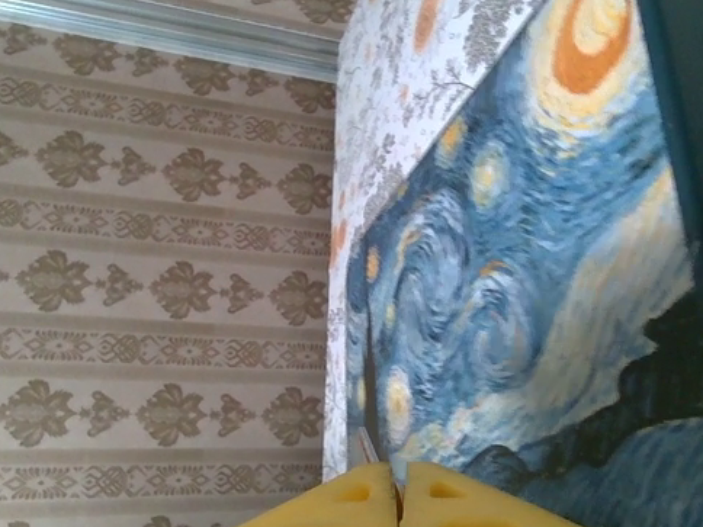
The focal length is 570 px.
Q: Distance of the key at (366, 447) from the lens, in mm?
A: 194
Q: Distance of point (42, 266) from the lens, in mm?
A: 643
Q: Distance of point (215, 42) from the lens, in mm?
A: 728
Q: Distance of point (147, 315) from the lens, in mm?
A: 660
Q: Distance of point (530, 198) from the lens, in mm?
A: 103
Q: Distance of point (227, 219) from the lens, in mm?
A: 705
